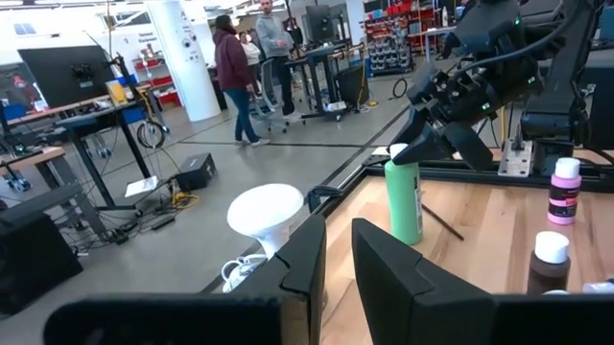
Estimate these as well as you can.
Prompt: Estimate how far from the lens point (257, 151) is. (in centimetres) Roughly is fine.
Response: 383

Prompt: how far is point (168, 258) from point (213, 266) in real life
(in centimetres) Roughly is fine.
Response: 43

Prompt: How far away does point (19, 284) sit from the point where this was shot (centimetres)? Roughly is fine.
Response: 196

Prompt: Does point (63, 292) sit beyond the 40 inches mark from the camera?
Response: yes

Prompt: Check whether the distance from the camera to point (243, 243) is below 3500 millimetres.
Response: yes

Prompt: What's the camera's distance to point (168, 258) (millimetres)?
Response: 2167

